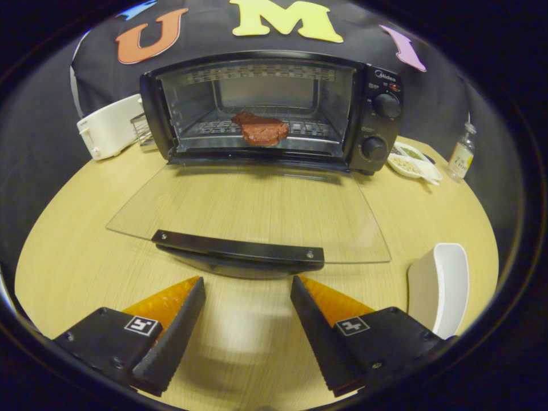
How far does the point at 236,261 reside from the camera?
0.426 ft

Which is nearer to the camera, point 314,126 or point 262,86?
point 314,126

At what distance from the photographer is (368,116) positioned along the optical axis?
7.21 inches

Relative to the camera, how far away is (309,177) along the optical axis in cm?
26.1

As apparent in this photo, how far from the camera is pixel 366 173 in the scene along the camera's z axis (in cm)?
27.2

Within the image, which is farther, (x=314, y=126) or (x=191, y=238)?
(x=314, y=126)

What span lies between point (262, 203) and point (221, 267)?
107mm

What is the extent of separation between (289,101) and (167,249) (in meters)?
0.437

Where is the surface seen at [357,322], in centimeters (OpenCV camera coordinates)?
(4.5, 6.7, 6.7)

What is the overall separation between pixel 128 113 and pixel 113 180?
26.4cm

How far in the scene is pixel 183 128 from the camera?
25.1cm

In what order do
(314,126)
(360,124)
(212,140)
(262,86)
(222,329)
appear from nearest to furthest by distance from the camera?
(222,329) → (360,124) → (212,140) → (314,126) → (262,86)

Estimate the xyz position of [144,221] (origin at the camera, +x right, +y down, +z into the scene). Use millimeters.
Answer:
(-158, 23, 185)

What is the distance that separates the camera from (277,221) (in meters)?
0.195

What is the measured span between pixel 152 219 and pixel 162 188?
0.071 metres

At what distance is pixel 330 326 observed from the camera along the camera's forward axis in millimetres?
72

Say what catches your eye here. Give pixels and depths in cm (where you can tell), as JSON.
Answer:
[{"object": "round wooden table", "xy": [68, 240]}, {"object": "white toaster", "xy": [108, 127], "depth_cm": 27.2}, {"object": "white empty dish", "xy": [442, 285]}, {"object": "black handle", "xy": [238, 251], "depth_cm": 12.3}, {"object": "black toaster oven", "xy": [377, 108], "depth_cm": 17.1}, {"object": "small glass bottle", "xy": [461, 154]}]

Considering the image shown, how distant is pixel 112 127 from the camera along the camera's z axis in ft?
0.927
